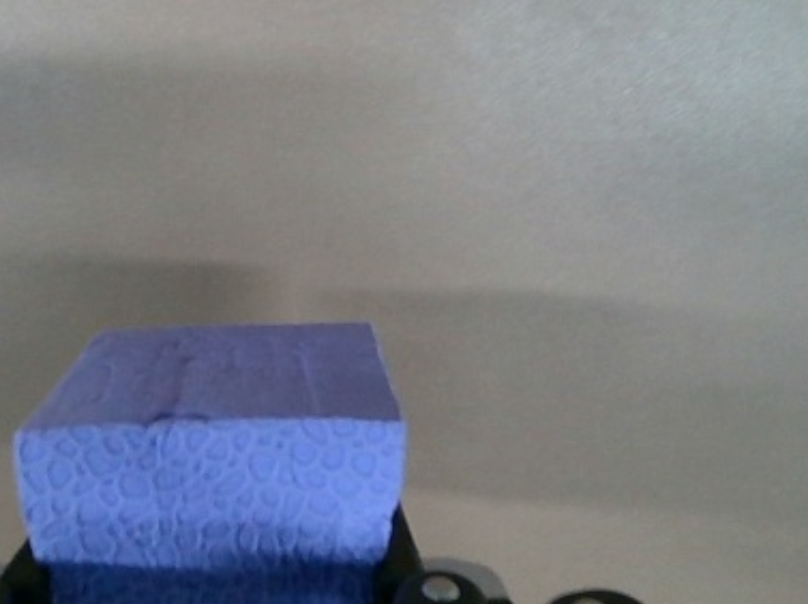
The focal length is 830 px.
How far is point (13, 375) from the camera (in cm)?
25.9
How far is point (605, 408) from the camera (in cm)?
24.5
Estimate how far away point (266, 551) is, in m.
0.120
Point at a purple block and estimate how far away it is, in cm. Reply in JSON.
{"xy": [215, 450], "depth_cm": 11.8}
